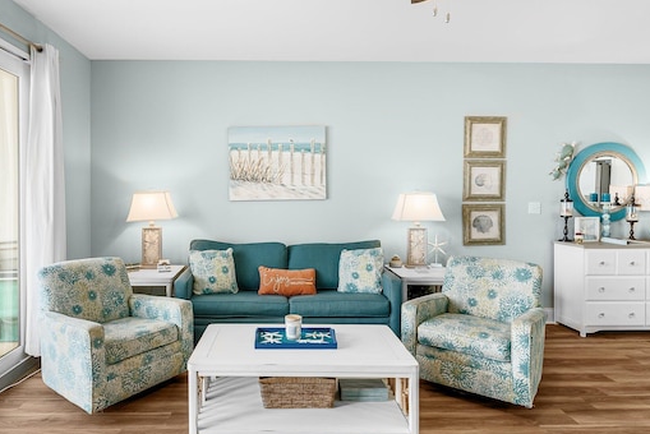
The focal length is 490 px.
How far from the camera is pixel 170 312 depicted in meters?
3.16

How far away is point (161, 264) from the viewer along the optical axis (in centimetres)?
406

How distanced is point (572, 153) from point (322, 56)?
101 inches

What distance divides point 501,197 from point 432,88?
1228 millimetres

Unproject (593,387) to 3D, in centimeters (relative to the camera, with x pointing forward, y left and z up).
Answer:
(326, -171, -109)

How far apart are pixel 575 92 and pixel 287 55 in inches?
109

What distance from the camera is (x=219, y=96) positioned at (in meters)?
4.50

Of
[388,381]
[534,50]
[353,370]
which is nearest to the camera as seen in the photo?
[353,370]

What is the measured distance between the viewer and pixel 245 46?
160 inches

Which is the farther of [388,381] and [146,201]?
[146,201]

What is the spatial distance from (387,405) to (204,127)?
2.99 m

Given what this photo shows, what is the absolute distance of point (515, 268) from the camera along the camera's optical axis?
10.8ft

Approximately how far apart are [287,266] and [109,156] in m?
1.95

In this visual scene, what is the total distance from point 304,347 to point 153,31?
2.64 meters

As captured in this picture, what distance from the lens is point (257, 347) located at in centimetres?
254

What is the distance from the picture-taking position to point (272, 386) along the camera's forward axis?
2544 mm

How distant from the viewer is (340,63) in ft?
15.1

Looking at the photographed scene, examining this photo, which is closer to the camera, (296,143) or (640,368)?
(640,368)

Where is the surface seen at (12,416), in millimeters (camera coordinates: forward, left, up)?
(2648, 1734, -1107)

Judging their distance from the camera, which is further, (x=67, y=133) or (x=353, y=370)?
(x=67, y=133)

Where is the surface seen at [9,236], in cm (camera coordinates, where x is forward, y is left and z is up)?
(323, 214, -13)

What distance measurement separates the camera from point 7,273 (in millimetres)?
3223

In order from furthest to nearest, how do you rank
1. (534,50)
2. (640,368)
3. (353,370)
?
(534,50) > (640,368) > (353,370)
